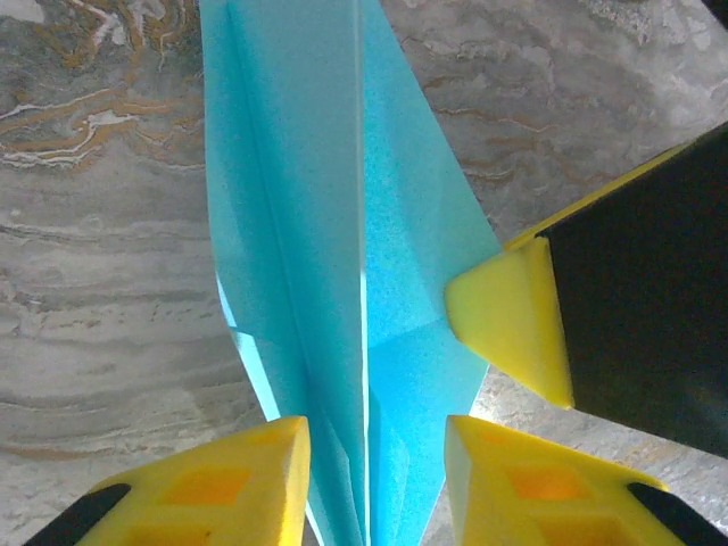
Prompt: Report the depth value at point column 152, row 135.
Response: 119 millimeters

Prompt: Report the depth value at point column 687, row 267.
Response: 69 millimeters

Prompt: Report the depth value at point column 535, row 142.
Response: 164 millimeters

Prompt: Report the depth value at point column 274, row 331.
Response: 115 millimeters

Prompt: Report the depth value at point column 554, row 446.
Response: 74 millimeters

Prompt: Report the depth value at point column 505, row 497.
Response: 61 millimeters

